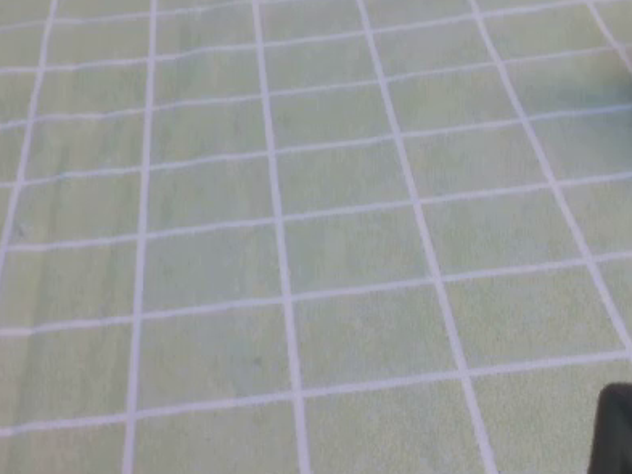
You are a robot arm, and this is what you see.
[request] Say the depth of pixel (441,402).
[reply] 11.1 inches.
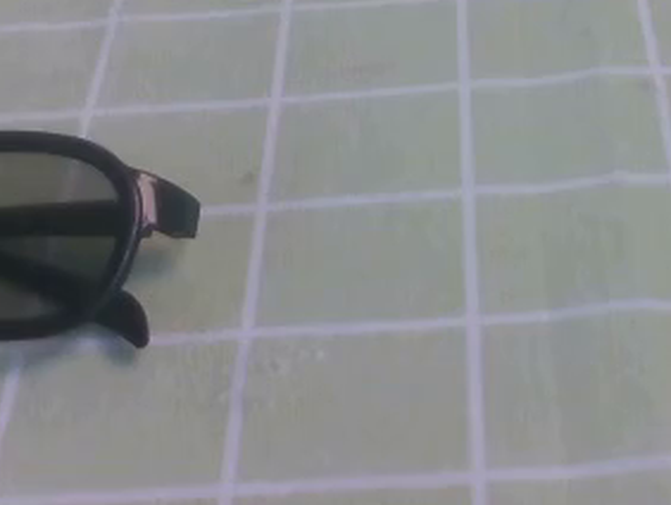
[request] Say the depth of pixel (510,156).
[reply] 13.7 inches.
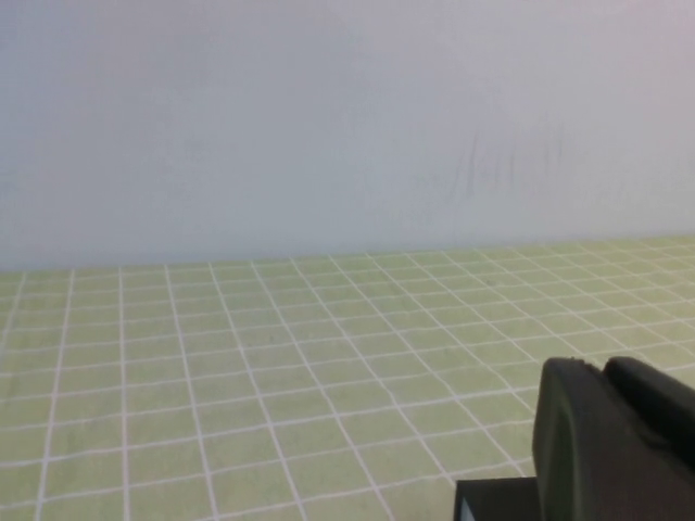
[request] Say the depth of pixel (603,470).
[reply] 3.0 inches.
